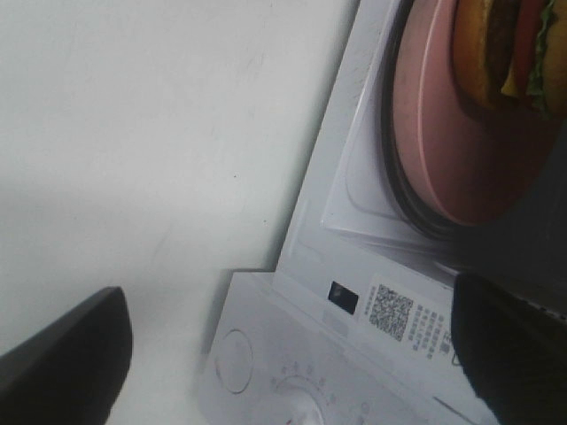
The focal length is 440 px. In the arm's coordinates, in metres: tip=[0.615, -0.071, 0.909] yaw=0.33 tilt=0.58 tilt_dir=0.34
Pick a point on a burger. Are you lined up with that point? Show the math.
Burger: pixel (508, 42)
Going straight down, the gripper lands at: (120, 167)
Offset right in the image ≈ 0.213 m
Offset up in the image ≈ 0.066 m
Image right, in the arm's axes = (cos(yaw), sin(yaw)) = (cos(0.33), sin(0.33)) = (0.946, 0.324)
Image up, in the arm's axes = (-sin(yaw), cos(yaw)) = (-0.324, 0.946)
Move = offset right × image right + offset up × image up = 0.213 × (0.946, 0.324) + 0.066 × (-0.324, 0.946) = (0.180, 0.131) m
New position = tip + move = (0.615, -0.071) + (0.180, 0.131) = (0.795, 0.060) m
Length of the move = √(0.180² + 0.131²) = 0.223 m
Lined up (within 0.02 m)? 0.223 ≥ 0.02, so no
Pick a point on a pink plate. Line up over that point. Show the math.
Pink plate: pixel (471, 158)
Going straight down, the gripper lands at: (120, 167)
Offset right in the image ≈ 0.235 m
Offset up in the image ≈ -0.016 m, after correcting for the viewing angle (in raw pixels, the point is above the landing spot)
Image right, in the arm's axes = (cos(yaw), sin(yaw)) = (cos(0.33), sin(0.33)) = (0.946, 0.324)
Image up, in the arm's axes = (-sin(yaw), cos(yaw)) = (-0.324, 0.946)
Move = offset right × image right + offset up × image up = 0.235 × (0.946, 0.324) + (-0.016) × (-0.324, 0.946) = (0.227, 0.061) m
New position = tip + move = (0.615, -0.071) + (0.227, 0.061) = (0.842, -0.010) m
Length of the move = √(0.227² + 0.061²) = 0.235 m
Already lined up (within 0.02 m)? 0.235 ≥ 0.02, so no
